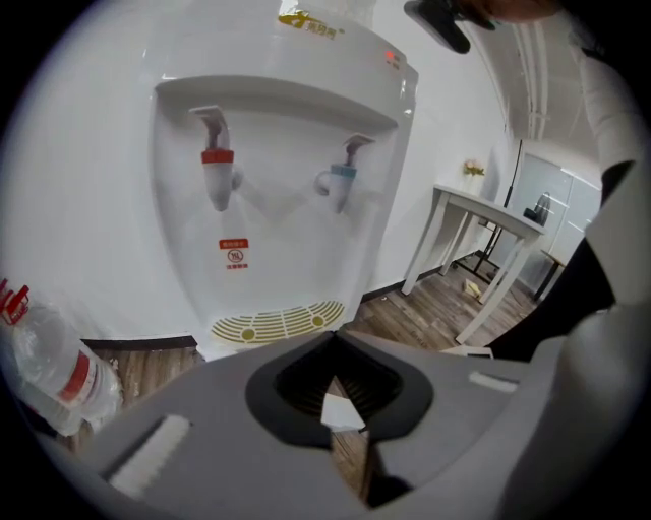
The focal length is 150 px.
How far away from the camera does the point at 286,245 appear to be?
0.191 meters

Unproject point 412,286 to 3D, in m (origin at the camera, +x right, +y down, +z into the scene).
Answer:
(0.600, 0.200, 0.982)

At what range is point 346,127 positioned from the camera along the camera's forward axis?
13.5 cm

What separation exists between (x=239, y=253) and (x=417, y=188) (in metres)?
0.788

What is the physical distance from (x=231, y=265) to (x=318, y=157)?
0.165 metres

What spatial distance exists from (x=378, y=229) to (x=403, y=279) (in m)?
0.980

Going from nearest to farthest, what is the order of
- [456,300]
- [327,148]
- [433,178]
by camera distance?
1. [327,148]
2. [433,178]
3. [456,300]

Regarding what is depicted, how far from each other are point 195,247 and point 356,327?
756mm

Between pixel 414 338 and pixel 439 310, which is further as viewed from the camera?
pixel 439 310

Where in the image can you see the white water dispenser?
[286,184]

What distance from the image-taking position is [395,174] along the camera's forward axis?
0.169 meters

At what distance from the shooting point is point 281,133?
12.1 cm

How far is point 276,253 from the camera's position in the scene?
7.49 inches

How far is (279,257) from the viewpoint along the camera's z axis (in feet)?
0.639

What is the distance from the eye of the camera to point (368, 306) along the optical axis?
2.826 feet

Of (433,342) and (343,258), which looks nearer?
(343,258)

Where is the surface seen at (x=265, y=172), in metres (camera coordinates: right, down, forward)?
(-0.063, -0.089, 0.139)

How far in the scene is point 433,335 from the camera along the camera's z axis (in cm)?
71.5
